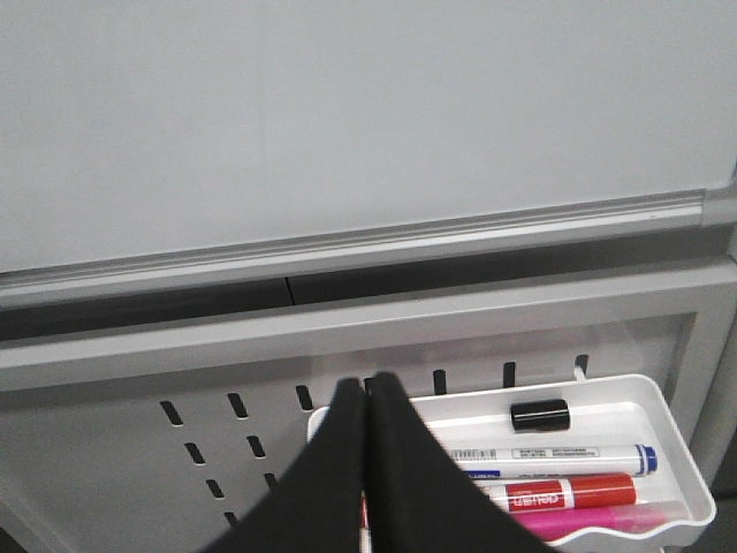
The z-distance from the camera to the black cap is 32.0 centimeters.
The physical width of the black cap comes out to 1.7 centimeters.
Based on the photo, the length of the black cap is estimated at 3.2 centimeters.
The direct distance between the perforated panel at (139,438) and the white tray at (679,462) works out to 30.7 centimeters.
